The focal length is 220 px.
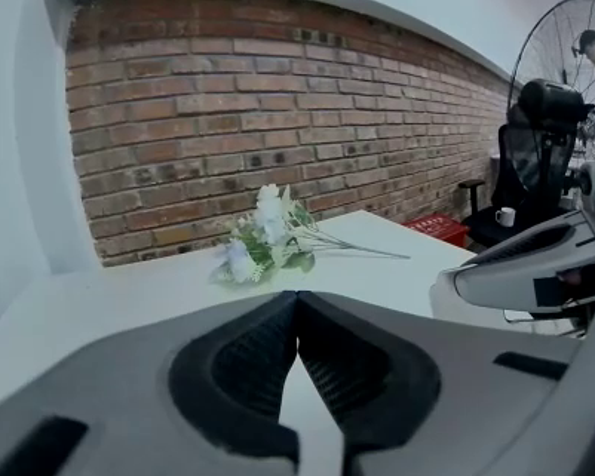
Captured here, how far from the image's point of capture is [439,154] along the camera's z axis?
41.25 inches

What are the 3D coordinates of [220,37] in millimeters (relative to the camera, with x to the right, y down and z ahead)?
(-224, -553, 449)

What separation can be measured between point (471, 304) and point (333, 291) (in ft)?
0.630

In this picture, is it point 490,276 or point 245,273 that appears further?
point 245,273

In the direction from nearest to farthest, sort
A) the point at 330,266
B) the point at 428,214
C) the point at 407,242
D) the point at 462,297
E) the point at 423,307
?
1. the point at 462,297
2. the point at 423,307
3. the point at 330,266
4. the point at 407,242
5. the point at 428,214

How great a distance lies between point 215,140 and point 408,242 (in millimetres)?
550

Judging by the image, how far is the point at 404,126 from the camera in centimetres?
86.1

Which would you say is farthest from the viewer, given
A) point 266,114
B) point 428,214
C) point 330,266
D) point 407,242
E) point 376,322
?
point 428,214

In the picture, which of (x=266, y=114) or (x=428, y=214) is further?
(x=428, y=214)

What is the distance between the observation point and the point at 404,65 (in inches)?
29.81

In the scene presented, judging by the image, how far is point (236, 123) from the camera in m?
0.571

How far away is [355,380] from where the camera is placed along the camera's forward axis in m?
0.080

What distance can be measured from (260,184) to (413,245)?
1.519 ft

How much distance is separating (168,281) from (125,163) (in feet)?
1.226

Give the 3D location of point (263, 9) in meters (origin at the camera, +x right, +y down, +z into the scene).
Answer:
(-0.107, -0.690, 0.455)

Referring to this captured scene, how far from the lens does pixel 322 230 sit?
507 millimetres

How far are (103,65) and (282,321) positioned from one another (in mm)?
725

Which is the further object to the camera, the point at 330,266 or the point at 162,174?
the point at 162,174

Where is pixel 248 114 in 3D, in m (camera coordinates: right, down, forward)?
(-0.145, -0.354, 0.575)

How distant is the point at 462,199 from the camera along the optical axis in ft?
4.270

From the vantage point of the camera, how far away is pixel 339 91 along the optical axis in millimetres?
669

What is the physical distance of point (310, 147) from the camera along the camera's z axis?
69.9 centimetres

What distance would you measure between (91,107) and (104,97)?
0.151 ft
